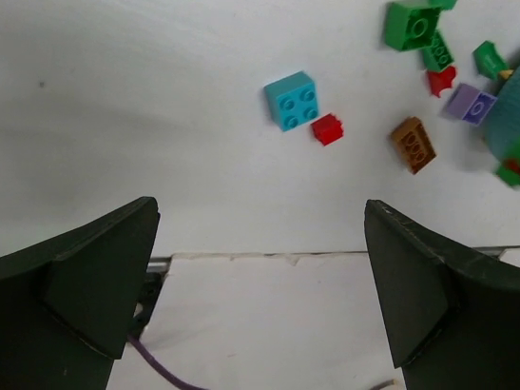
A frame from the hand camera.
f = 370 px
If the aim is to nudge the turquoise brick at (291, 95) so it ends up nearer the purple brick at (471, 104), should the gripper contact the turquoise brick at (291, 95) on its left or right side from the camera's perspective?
Left.

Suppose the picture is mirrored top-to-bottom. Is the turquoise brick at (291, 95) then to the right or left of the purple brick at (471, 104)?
Left.

